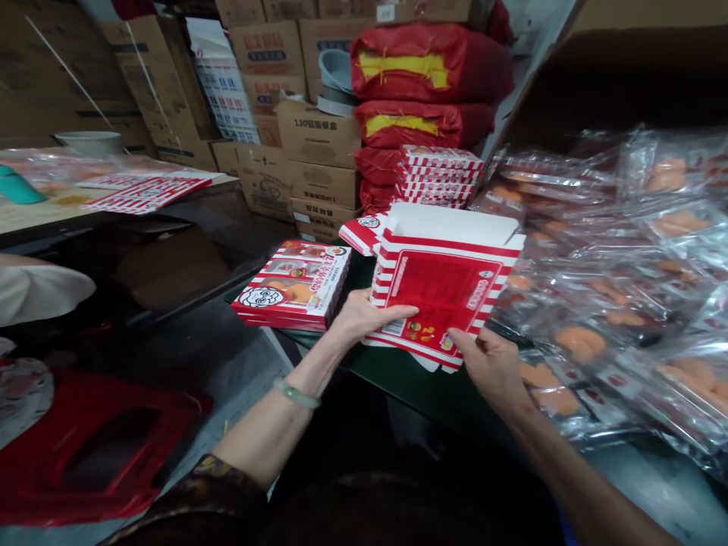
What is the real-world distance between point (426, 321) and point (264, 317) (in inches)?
8.95

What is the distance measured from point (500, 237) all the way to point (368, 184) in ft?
4.137

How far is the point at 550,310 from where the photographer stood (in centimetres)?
39.8

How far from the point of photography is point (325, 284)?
1.213 ft

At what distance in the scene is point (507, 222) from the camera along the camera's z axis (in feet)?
0.733

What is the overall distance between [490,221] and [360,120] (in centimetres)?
114.3

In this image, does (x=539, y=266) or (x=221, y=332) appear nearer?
(x=539, y=266)

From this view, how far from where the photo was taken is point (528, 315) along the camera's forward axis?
1.338 ft

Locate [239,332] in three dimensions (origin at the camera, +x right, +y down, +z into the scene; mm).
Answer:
(-634, 404, 1241)

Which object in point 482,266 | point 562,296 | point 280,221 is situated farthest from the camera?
point 280,221

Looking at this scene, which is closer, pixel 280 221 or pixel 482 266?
pixel 482 266

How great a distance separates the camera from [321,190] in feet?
4.861

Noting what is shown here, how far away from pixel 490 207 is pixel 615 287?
331 millimetres

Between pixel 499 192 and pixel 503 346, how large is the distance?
579 mm

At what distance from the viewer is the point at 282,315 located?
33.4 centimetres

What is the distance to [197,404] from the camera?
0.836 meters

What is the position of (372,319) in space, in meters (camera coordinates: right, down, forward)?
(0.010, 0.072, 0.276)

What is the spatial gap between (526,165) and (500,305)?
0.448 m

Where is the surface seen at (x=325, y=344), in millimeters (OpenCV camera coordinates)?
(-45, 111, 279)

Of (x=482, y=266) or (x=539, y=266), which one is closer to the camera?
(x=482, y=266)

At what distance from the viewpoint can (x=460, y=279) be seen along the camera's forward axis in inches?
9.68

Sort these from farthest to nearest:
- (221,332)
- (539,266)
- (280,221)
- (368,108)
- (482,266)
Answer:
(280,221)
(221,332)
(368,108)
(539,266)
(482,266)

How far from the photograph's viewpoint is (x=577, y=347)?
34.5 centimetres
